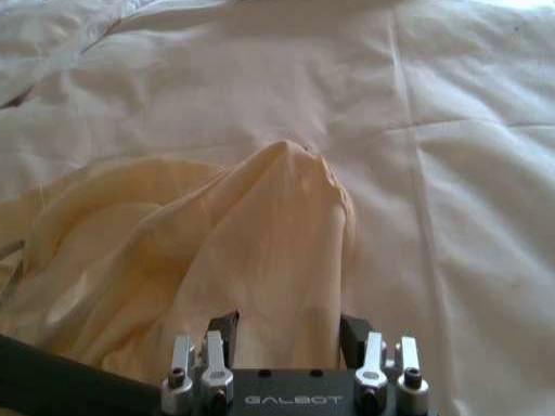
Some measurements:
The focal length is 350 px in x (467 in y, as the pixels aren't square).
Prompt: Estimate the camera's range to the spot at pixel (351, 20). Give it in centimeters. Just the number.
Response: 58.4

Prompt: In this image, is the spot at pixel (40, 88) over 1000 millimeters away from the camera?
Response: No

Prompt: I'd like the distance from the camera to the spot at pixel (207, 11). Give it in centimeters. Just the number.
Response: 76.1

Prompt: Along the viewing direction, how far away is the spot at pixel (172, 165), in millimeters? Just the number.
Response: 339

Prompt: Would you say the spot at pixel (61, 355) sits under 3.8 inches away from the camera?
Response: No

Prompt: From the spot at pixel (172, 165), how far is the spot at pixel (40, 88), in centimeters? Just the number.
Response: 38.6

